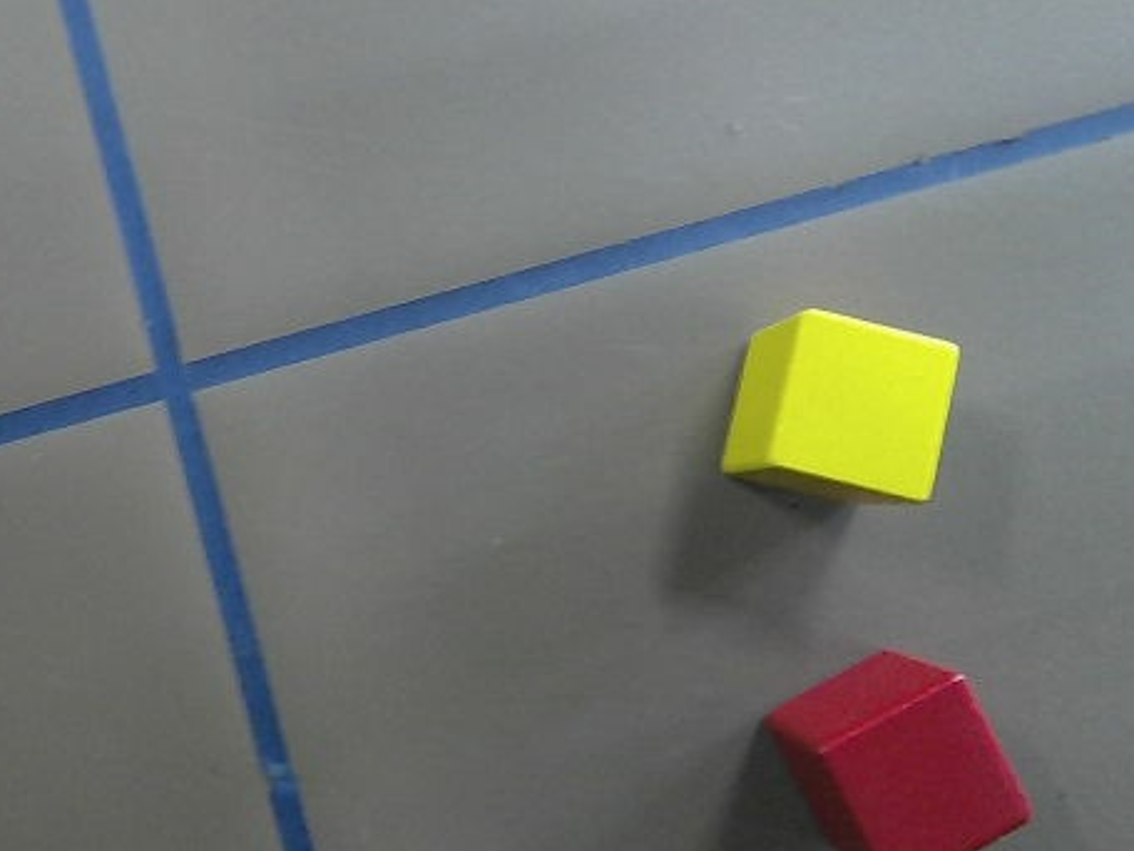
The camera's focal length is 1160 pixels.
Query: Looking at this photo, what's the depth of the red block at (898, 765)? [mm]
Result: roughly 336 mm
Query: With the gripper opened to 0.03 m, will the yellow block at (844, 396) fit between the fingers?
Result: no
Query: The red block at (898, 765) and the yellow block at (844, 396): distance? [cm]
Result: roughly 10.8 cm
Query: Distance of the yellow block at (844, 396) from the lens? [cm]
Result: roughly 34.2 cm
